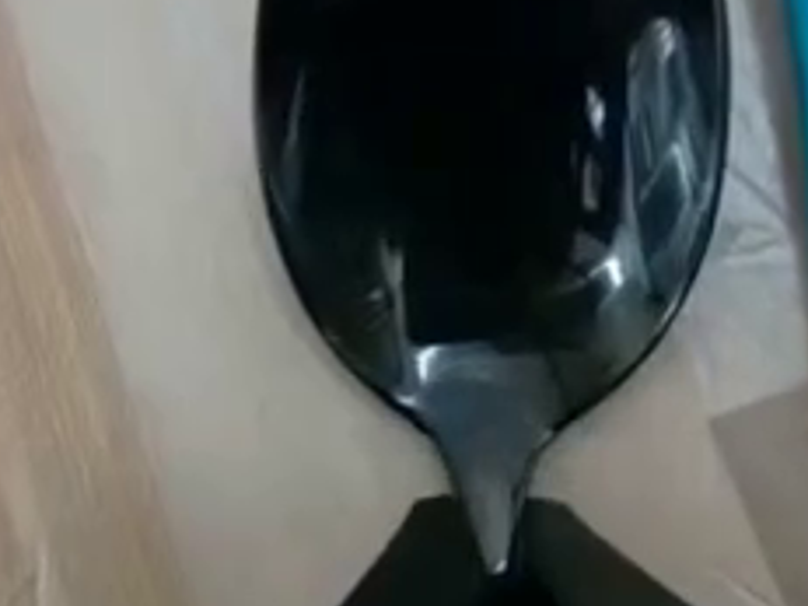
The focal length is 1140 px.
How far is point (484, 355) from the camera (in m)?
0.09
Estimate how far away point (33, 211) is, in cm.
10.1
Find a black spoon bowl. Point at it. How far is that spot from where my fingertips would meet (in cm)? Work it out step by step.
Where the fingertips would meet: at (496, 553), depth: about 10.9 cm
Black spoon bowl: at (491, 64), depth: about 9.4 cm
Forward = object depth - fingertip depth = 9.4 - 10.9 = -1.5 cm
Right of the fingertips: about -0.2 cm
Down from the fingertips: about -4.3 cm
Total distance = sqrt(forward^2 + right^2 + down^2) = sqrt((-1.5)^2 + (-0.2)^2 + (-4.3)^2) = 4.6 cm
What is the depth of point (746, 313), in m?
0.10
